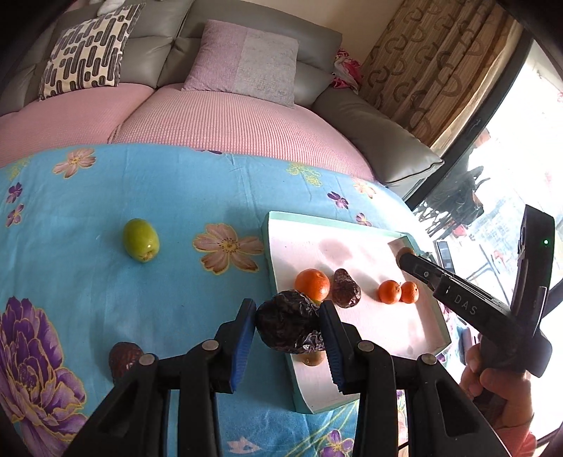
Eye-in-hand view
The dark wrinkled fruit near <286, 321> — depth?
106 mm
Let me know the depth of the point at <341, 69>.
842 mm
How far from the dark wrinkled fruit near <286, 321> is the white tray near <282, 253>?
165 mm
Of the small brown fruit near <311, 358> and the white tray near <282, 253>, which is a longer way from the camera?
the white tray
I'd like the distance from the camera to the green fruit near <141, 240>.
176 mm
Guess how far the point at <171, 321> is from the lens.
170 mm
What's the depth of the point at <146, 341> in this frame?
148 mm
